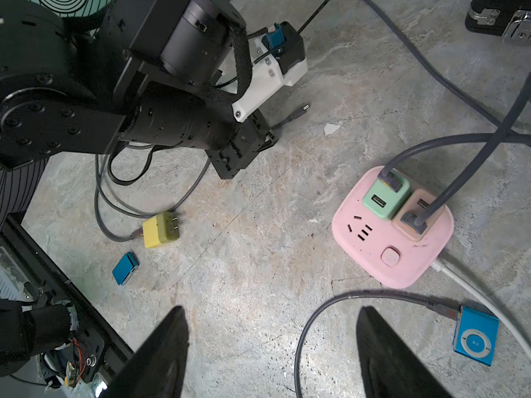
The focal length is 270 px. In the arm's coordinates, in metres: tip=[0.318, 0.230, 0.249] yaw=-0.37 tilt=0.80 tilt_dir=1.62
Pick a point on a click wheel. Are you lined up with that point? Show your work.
Click wheel: pixel (475, 342)
Spot straight below the gripper: (350, 268)
Offset right in the image ≈ 0.108 m
Offset up in the image ≈ -0.055 m
Image right, in the arm's axes = (cos(yaw), sin(yaw)) = (cos(-0.37), sin(-0.37)) = (0.932, -0.362)
Image up, in the arm's axes = (-sin(yaw), cos(yaw)) = (0.362, 0.932)
Move = offset right · image right + offset up · image up = 0.108 · (0.932, -0.362) + (-0.055) · (0.362, 0.932) = (0.081, -0.090) m
Goal = tip + move = (0.318, 0.230) + (0.081, -0.090) = (0.399, 0.140) m
Distance to move = √(0.081² + (-0.090)²) = 0.121 m
Lined up (within 0.02 m)? 0.121 ≥ 0.02, so no
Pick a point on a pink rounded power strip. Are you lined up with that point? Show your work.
Pink rounded power strip: pixel (414, 264)
Spot straight below the gripper: (350, 268)
Offset right in the image ≈ 0.063 m
Offset up in the image ≈ 0.008 m
Image right, in the arm's axes = (cos(yaw), sin(yaw)) = (cos(-0.37), sin(-0.37)) = (0.932, -0.362)
Image up, in the arm's axes = (-sin(yaw), cos(yaw)) = (0.362, 0.932)
Move = offset right · image right + offset up · image up = 0.063 · (0.932, -0.362) + 0.008 · (0.362, 0.932) = (0.062, -0.015) m
Goal = tip + move = (0.318, 0.230) + (0.062, -0.015) = (0.380, 0.215) m
Distance to move = √(0.062² + (-0.015)²) = 0.064 m
Lined up (within 0.02 m)? 0.064 ≥ 0.02, so no
